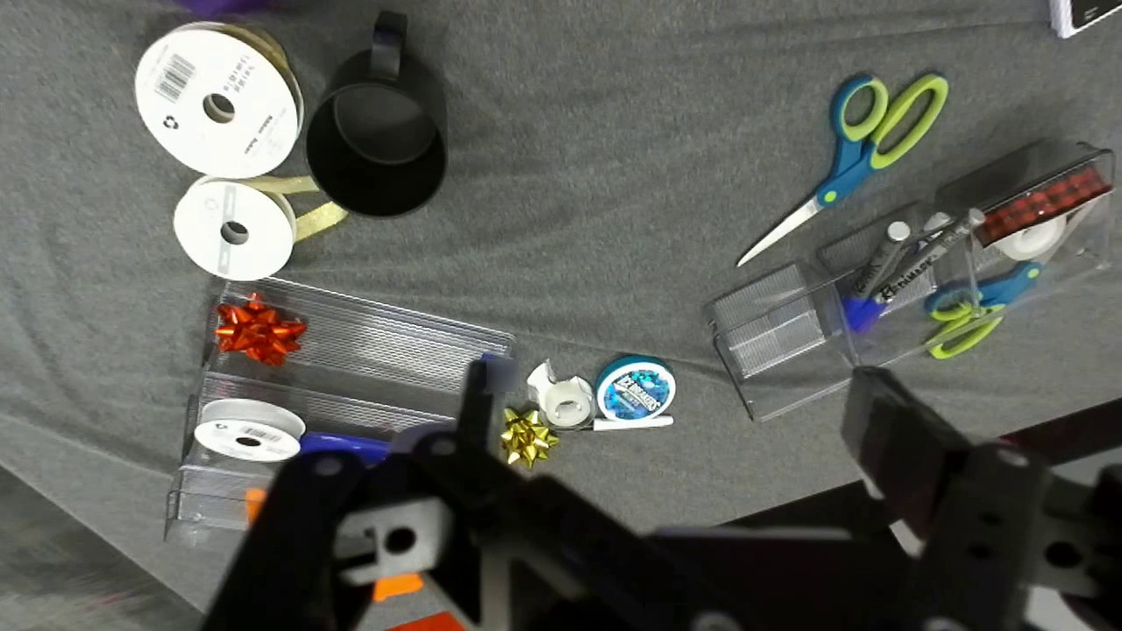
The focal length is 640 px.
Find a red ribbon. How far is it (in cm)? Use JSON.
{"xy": [260, 329], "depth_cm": 52.5}
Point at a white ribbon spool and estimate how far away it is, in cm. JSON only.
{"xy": [245, 105], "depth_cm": 43.3}
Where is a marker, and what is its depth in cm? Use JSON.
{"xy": [921, 264], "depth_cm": 53.8}
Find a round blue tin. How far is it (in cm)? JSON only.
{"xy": [635, 390], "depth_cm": 61.7}
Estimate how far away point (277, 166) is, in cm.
47.4
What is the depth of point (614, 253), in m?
0.556
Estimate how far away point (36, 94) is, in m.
0.430
